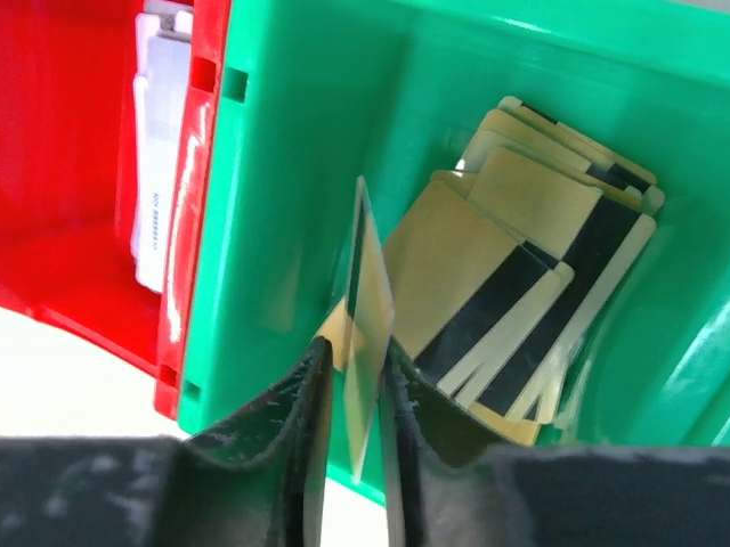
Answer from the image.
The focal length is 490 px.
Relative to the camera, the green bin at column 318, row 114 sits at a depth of 136 millimetres.
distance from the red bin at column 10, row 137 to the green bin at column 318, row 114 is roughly 130 millimetres
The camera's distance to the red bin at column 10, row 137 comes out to 184 millimetres.
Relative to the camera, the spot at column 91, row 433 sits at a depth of 314 millimetres.
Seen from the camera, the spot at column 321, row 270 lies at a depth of 181 millimetres.
